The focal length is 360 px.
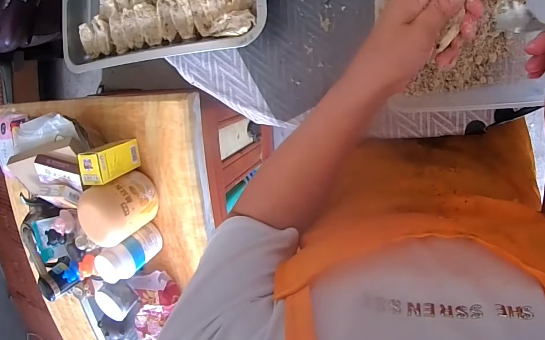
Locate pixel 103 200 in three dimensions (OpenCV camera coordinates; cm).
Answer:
(-29.8, 5.9, 57.6)

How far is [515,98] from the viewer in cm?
34.9

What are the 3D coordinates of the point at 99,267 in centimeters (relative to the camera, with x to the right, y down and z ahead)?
(-33.2, 18.5, 60.0)

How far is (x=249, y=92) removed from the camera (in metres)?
0.443

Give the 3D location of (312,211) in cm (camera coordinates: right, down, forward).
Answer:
(3.8, 4.1, 34.8)

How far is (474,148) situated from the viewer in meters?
0.413

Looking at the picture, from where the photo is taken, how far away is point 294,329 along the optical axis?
0.671 ft

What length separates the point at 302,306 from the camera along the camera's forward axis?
218mm

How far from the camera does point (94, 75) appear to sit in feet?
4.524

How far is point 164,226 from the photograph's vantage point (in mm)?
726

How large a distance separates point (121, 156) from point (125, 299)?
0.355 metres

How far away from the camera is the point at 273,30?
41.1cm

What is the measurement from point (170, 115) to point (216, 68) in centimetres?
23.5

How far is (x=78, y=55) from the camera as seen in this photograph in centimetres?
47.0
